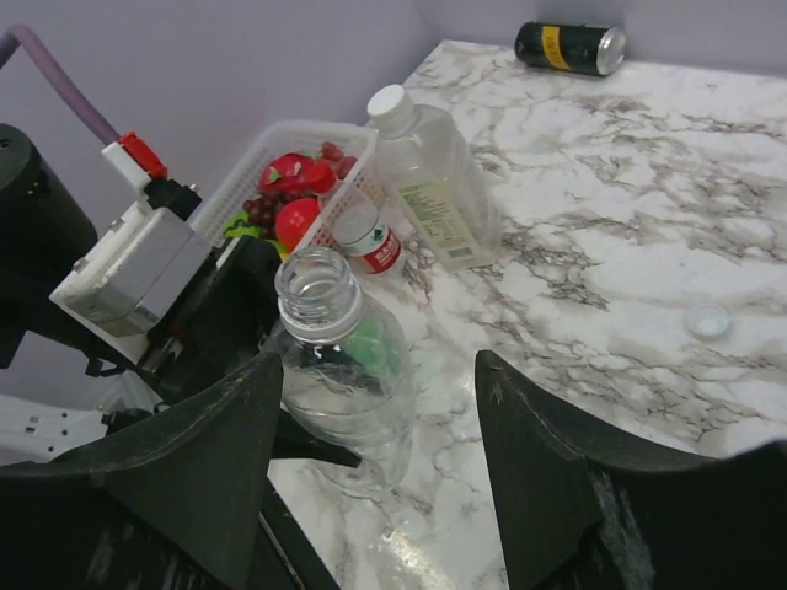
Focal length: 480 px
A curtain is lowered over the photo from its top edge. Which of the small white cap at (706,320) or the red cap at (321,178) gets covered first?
The red cap
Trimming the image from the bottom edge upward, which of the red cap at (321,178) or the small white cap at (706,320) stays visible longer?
The red cap
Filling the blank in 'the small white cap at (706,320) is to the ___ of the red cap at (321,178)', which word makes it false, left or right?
Left
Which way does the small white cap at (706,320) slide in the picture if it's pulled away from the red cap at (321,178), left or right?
Right
